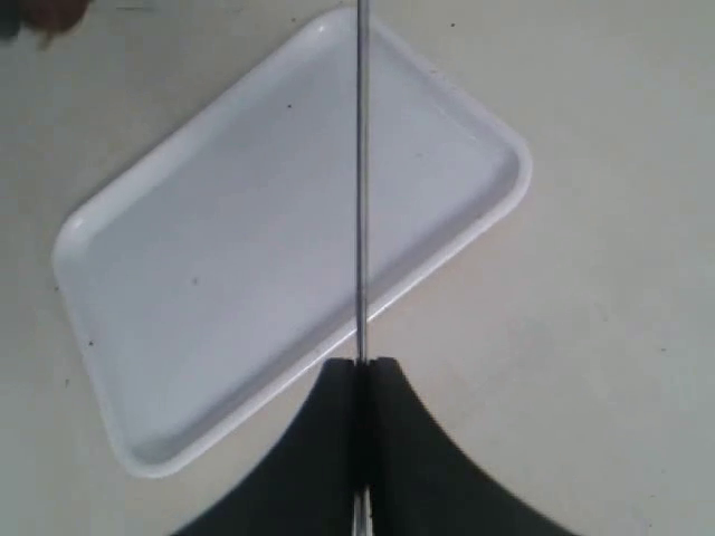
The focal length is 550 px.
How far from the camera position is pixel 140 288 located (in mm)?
332

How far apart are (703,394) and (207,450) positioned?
0.714 ft

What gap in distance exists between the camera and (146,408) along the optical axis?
0.297 metres

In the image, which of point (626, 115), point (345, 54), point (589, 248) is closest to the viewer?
point (589, 248)

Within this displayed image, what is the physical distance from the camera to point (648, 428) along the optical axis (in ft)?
0.705

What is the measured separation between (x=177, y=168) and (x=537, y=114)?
0.226 meters

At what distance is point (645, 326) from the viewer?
0.230 meters

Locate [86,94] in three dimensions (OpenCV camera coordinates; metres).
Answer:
(-0.211, -0.119, 0.435)

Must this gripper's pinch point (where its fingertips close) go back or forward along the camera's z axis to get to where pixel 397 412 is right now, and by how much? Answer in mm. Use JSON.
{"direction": "back", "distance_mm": 29}

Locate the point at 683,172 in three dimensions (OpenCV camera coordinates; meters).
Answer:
(0.148, -0.033, 0.251)

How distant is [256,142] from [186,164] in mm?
52

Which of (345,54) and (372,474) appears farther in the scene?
(345,54)

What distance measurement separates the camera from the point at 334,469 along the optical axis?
75 mm

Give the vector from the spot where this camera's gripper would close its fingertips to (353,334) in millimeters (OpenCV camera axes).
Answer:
(-3, 10, 150)

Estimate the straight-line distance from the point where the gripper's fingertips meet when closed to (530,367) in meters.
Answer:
0.141

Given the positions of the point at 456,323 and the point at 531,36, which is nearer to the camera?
the point at 456,323

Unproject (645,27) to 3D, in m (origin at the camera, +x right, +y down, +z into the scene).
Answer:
(0.151, -0.114, 0.289)

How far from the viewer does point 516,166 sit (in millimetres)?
274

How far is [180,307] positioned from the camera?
1.036 ft

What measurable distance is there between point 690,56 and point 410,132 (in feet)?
0.467

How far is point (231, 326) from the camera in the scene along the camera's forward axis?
0.980 ft

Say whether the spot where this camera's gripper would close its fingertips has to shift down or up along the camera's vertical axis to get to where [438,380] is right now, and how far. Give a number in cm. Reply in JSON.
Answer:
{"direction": "down", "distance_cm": 2.7}

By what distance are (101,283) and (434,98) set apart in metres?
0.231

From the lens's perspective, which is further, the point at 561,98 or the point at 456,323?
the point at 561,98

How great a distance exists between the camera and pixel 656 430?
0.214 metres

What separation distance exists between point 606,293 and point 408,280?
87mm

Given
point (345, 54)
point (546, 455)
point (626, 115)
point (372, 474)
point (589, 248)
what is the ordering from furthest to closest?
point (345, 54), point (626, 115), point (589, 248), point (546, 455), point (372, 474)
